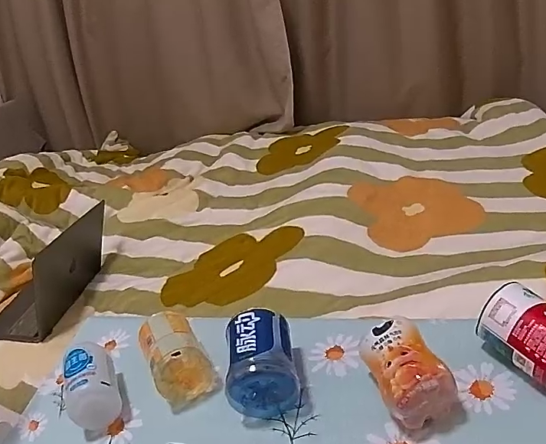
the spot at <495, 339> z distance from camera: 37.3 cm
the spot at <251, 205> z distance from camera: 118.9 cm
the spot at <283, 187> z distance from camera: 120.6 cm
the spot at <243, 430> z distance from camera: 39.7 cm
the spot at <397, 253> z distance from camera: 87.7 cm
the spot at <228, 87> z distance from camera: 161.6 cm
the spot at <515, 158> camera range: 108.6 cm
